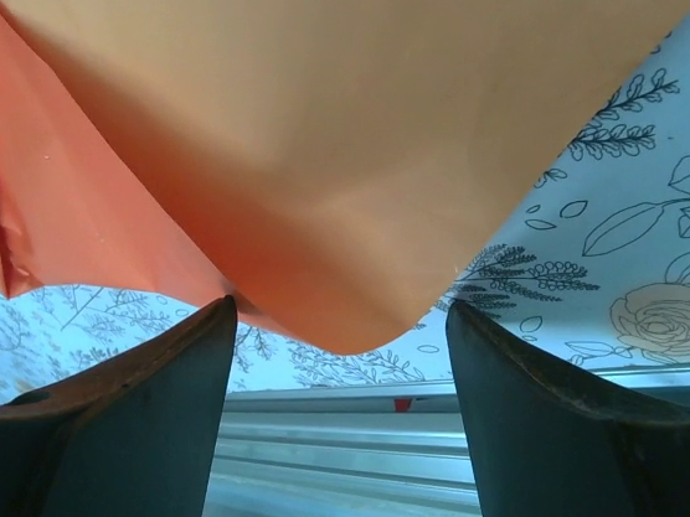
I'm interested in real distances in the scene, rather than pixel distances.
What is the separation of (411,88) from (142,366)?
80 mm

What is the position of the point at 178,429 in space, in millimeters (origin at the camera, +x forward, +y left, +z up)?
(100, 34, -35)

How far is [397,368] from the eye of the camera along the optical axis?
0.606 feet

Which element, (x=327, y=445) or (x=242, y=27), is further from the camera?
(x=327, y=445)

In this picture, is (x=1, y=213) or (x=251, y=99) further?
(x=1, y=213)

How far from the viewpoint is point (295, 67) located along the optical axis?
0.377 ft

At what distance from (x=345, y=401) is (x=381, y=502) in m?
0.09

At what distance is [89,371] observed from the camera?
0.299 ft

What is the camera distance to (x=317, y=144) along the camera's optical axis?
5.03 inches

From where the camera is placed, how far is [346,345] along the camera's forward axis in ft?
0.50

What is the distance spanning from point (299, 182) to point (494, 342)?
6.9cm

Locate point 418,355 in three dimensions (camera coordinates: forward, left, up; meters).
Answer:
(0.173, -0.026, -0.034)

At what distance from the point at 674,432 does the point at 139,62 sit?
14.4 cm

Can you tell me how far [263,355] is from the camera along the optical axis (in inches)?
8.82

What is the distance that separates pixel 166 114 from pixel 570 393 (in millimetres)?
128

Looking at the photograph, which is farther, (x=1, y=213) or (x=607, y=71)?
(x=1, y=213)

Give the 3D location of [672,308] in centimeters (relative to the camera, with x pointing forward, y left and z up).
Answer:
(11.6, -7.9, -1.2)

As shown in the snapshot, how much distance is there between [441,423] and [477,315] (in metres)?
0.09

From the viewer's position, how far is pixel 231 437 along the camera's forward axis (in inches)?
12.90

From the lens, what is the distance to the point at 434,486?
246mm

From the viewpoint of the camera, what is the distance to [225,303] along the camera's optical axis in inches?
5.55

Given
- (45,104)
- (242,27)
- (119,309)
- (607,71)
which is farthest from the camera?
(119,309)

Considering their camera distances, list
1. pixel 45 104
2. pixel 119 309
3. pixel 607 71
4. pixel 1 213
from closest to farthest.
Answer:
pixel 607 71 → pixel 45 104 → pixel 1 213 → pixel 119 309
